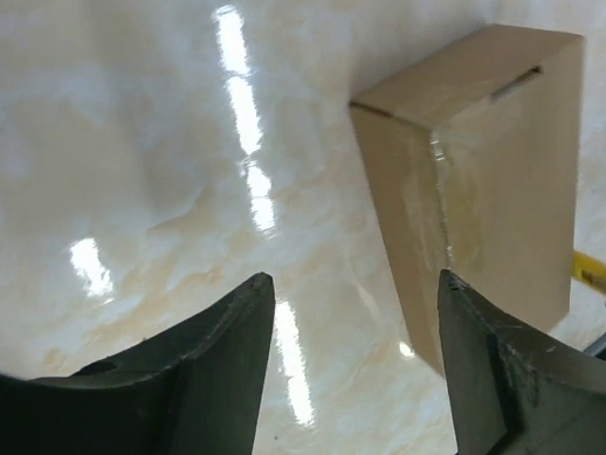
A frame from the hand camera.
The fingertips would come level with the yellow utility knife after a forward move of 67mm.
For the fingertips to be even with the box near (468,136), the arm must advance 51mm.
The lateral shift required before the jaws line up with the box is 41mm to the right.
